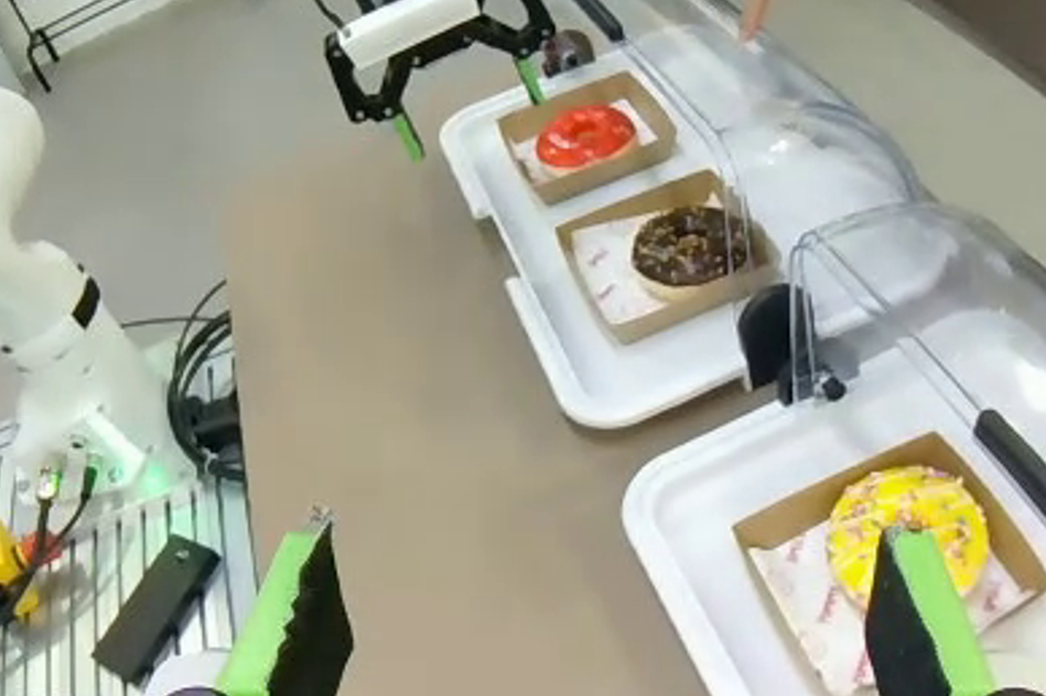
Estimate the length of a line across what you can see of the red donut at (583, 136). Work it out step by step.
True size ≈ 8.7 cm
Edge pixels: (536, 151), (628, 121)
Apparent size = √((628 - 536)² + (151 - 121)²) = 97 px
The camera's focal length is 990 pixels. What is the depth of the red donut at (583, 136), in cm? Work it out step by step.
Distance = focal length · true size / apparent size = 990 · 8.7 / 97 = 88.8 cm
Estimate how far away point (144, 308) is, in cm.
224.4
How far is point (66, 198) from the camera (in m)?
2.77
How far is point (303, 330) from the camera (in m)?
0.84
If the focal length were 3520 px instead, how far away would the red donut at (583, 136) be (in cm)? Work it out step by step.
Distance = focal length · true size / apparent size = 3520 · 8.7 / 97 = 315.7 cm
